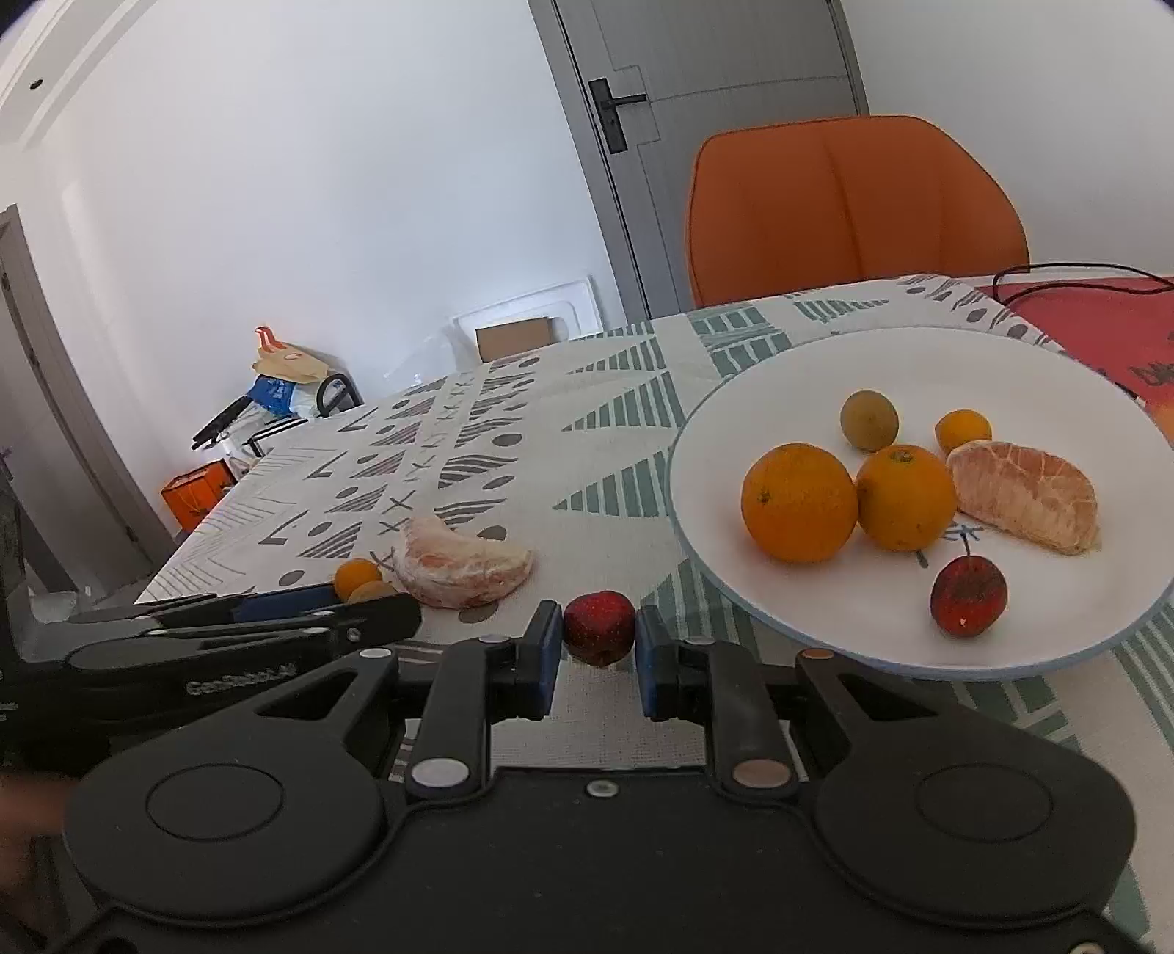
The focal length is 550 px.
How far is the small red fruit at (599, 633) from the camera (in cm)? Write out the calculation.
Real span ≈ 1.8 cm
Endpoints: (599, 592), (599, 666)
Apparent span = 666 - 592 = 74 px
Depth = focal length · real span / apparent span = 550 · 1.8 / 74 = 13.4 cm
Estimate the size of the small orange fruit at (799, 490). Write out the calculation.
Real span ≈ 4.0 cm
Endpoints: (799, 443), (799, 562)
Apparent span = 562 - 443 = 119 px
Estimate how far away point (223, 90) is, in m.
1.177
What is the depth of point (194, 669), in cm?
10.9
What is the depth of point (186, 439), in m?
1.981
